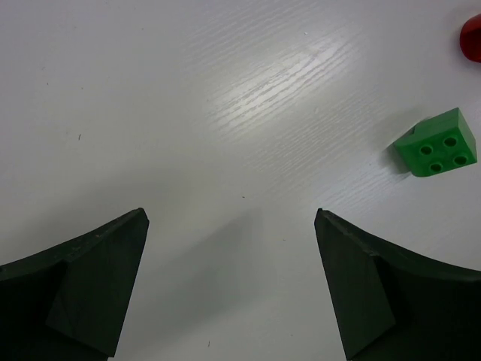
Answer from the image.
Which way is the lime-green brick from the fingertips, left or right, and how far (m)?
It comes to 0.151 m right.
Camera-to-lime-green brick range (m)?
Estimated at 0.213 m.
